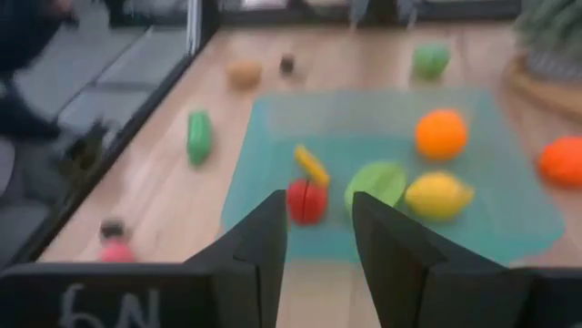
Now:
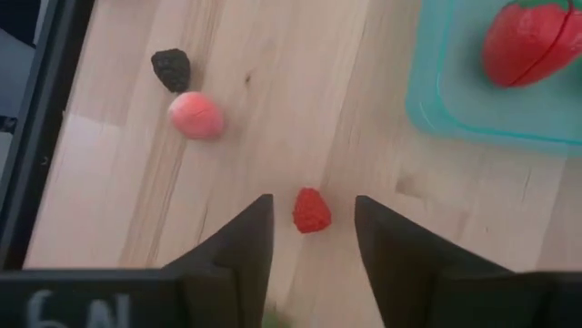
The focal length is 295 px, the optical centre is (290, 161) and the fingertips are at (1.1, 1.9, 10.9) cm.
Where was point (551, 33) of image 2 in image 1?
[301, 191]
